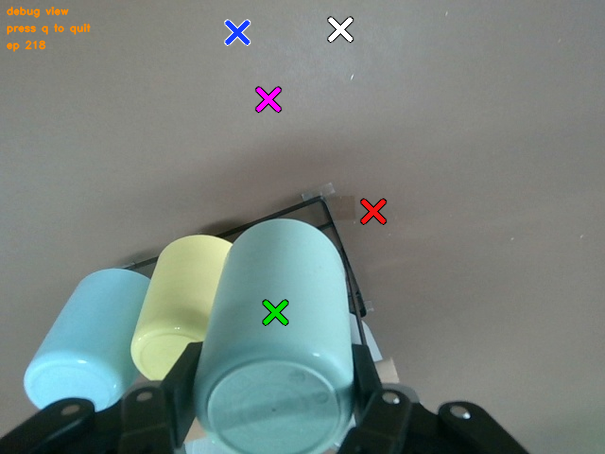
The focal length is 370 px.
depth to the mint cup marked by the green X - 13.7 centimeters.
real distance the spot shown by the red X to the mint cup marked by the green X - 23.0 centimeters.
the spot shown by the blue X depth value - 29.9 centimeters.
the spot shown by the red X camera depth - 34.8 centimeters.
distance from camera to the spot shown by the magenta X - 31.6 centimeters.
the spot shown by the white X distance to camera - 29.9 centimeters.
